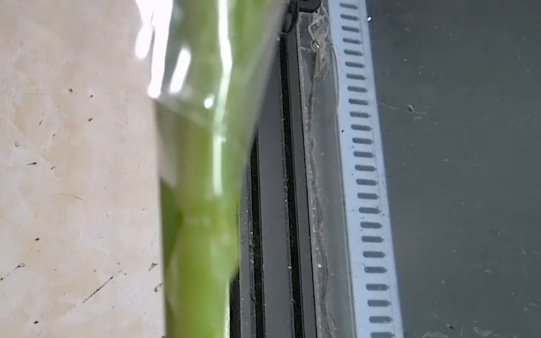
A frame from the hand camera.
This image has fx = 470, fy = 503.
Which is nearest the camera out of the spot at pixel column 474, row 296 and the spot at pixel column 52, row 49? spot at pixel column 52, row 49
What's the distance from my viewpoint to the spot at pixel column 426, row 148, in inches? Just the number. 17.1
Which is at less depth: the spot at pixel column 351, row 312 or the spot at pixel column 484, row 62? spot at pixel column 351, row 312
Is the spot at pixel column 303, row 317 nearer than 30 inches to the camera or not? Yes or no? yes
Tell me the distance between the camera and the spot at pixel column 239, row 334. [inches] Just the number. 13.0
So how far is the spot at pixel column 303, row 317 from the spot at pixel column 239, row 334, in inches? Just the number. 1.9
